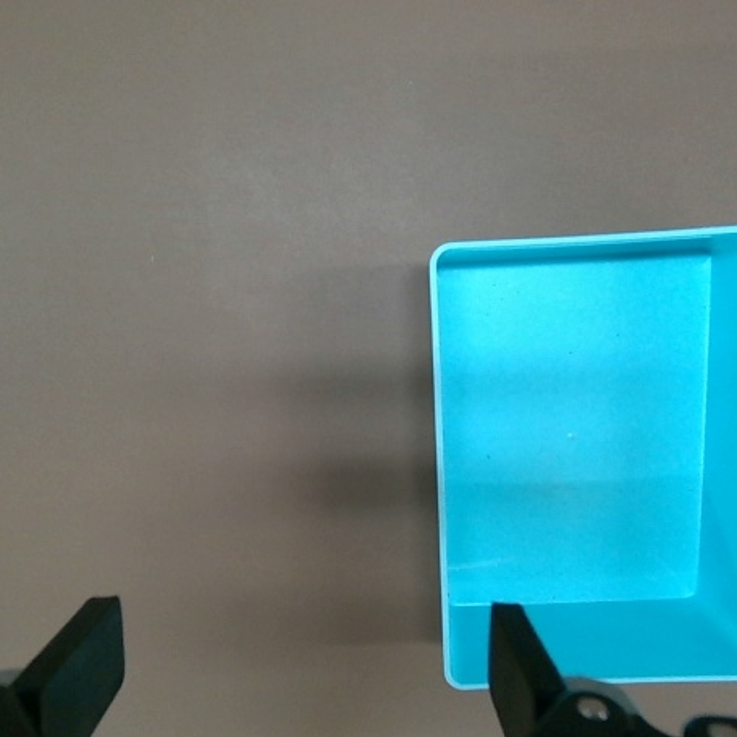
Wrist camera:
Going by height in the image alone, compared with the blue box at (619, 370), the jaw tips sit lower.
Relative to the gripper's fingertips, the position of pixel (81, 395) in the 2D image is higher.
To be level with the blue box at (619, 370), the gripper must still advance 35.1 cm.
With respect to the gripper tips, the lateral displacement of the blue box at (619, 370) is 23.3 cm right.
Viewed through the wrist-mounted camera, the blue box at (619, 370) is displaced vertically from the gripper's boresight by 3.5 cm up.
